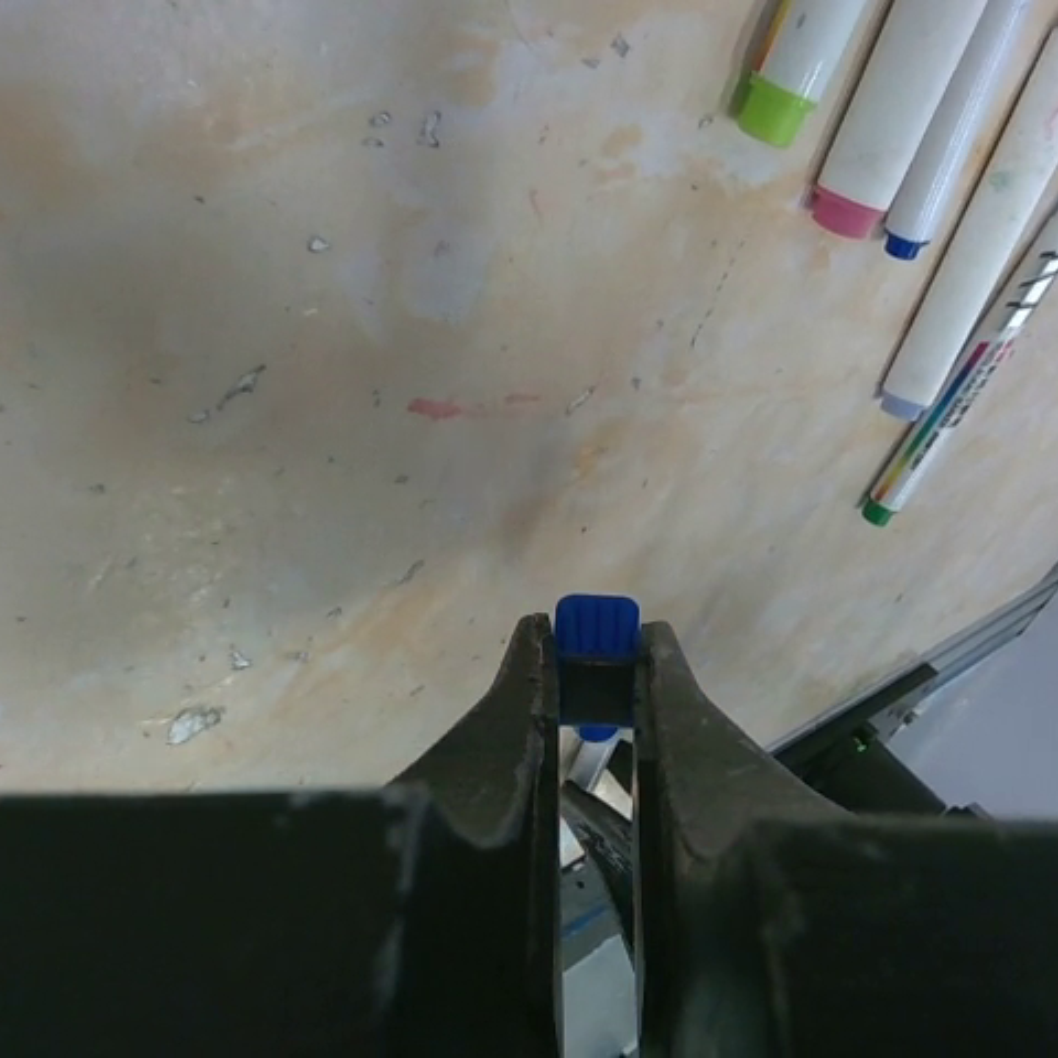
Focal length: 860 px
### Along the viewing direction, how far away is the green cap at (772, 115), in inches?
5 in

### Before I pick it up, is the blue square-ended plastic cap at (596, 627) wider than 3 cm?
no

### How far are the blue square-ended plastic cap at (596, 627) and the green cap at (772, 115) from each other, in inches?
3 in

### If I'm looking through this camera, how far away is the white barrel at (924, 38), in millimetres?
133 mm

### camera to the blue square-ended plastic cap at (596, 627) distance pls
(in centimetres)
14 cm

